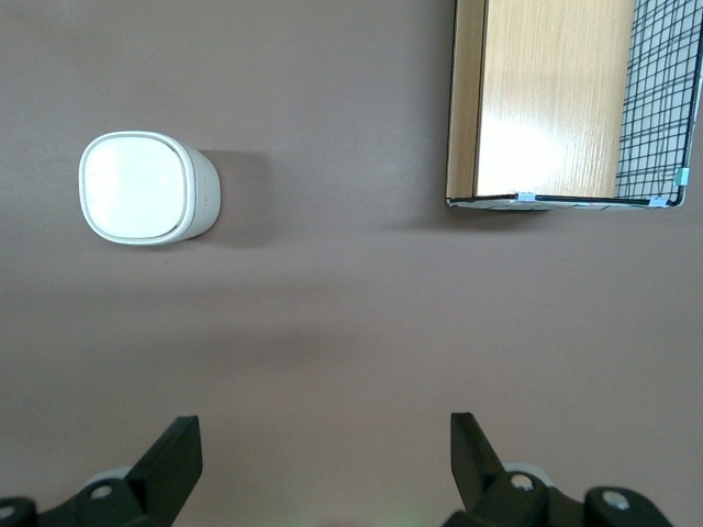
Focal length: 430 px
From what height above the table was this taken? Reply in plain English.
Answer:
It's 62.5 cm up.
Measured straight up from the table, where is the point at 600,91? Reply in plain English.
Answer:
Its height is 14.3 cm.
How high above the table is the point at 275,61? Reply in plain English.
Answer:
It's 0.0 cm up.
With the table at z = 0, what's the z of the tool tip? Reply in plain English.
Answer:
The drop is 47.8 cm.
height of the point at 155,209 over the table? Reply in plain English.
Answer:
Its height is 13.1 cm.
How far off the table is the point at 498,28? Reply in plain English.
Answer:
Its height is 14.7 cm.
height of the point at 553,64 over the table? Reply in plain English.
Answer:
It's 14.7 cm up.
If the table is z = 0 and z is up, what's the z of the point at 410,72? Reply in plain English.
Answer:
Its height is 0.0 cm.
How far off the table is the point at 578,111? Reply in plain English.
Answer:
Its height is 14.6 cm.
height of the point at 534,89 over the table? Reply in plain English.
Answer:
It's 14.6 cm up.
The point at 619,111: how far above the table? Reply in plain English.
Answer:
It's 14.1 cm up.
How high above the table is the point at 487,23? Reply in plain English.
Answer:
It's 14.9 cm up.
